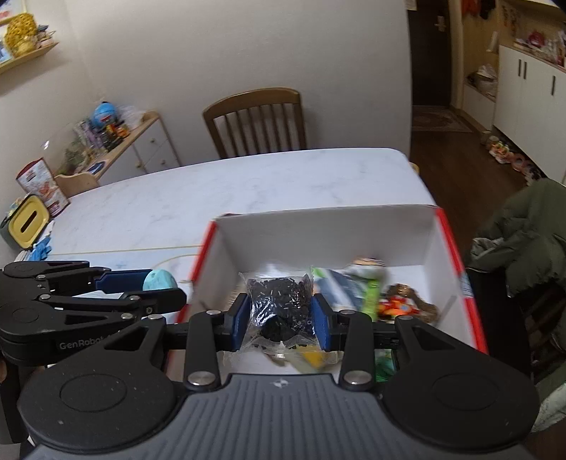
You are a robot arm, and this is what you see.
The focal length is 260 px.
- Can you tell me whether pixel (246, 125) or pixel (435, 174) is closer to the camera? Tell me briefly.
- Pixel (246, 125) is nearer.
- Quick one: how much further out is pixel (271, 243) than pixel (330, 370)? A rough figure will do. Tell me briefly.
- Depth difference is 3 inches.
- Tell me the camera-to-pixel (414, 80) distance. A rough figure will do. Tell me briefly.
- It's about 88 inches away.
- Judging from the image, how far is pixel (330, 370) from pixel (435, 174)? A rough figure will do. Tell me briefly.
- About 71 inches.
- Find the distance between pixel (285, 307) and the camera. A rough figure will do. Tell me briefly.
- About 5 inches.
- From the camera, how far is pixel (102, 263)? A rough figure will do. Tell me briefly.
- Roughly 19 inches.
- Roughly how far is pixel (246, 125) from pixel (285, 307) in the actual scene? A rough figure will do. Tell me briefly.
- Looks like 47 inches.
